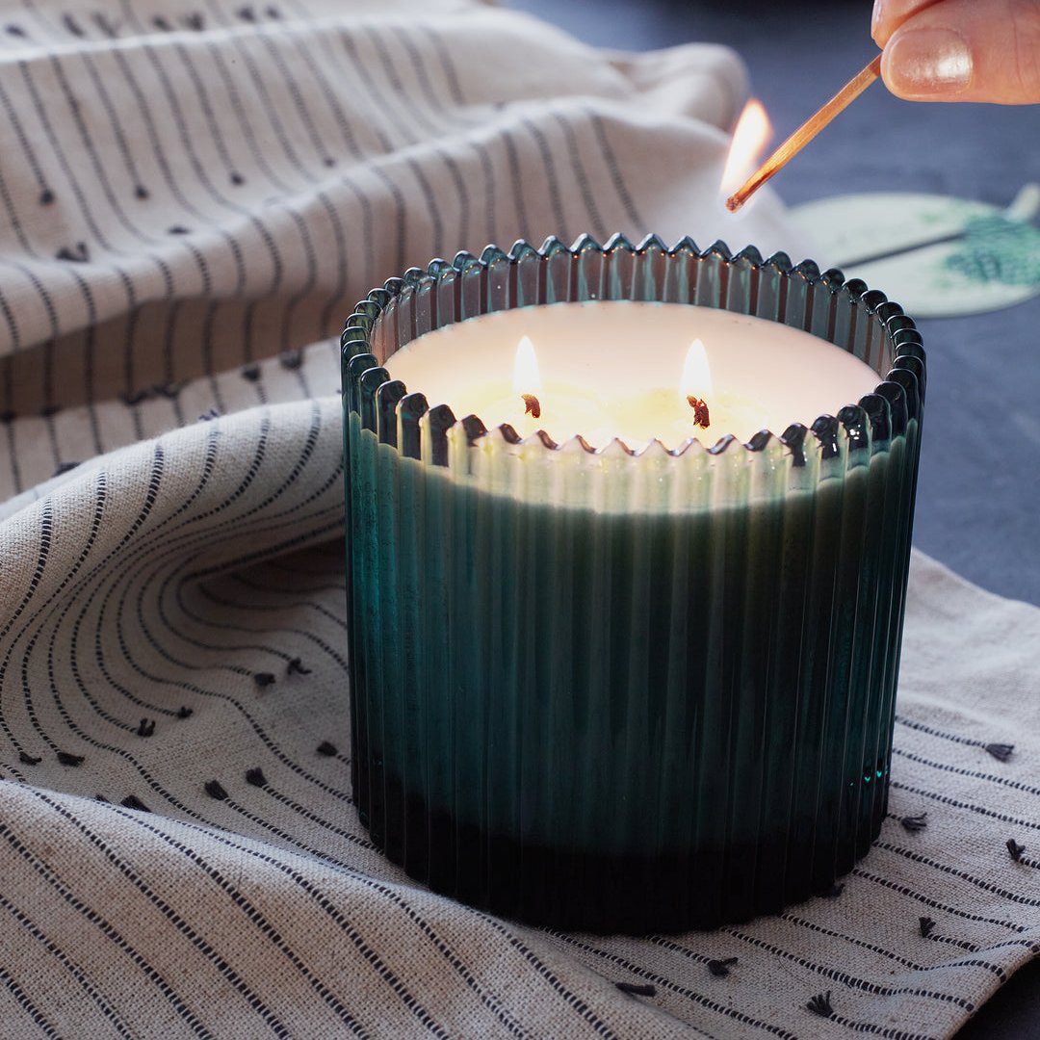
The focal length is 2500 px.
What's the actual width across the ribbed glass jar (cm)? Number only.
11.6

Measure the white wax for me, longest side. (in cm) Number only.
8.8

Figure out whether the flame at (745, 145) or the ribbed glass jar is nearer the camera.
ribbed glass jar

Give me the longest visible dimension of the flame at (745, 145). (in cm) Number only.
1.9

